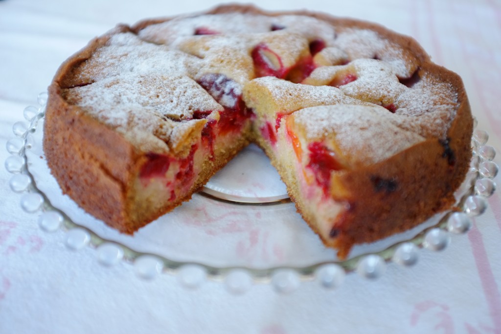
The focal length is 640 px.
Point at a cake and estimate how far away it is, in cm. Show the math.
Position in the image: (272, 98)
Opposite edges: (46, 107), (470, 131)
Size in the image = sqrt((470 - 46)^2 + (131 - 107)^2) = 425 px
Physical size: about 26.2 cm
Depth = focal length * physical size / size in the image = 640 * 26.2 / 425 = 39.5 cm
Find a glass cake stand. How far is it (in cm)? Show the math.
Position in the image: (233, 223)
Opposite edges: (22, 208), (467, 229)
Size in the image = sqrt((467 - 22)^2 + (229 - 208)^2) = 445 px
Physical size: about 24.8 cm
Depth = focal length * physical size / size in the image = 640 * 24.8 / 445 = 35.7 cm
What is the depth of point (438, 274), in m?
0.359
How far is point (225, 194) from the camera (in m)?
0.397
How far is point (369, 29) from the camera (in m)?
0.492
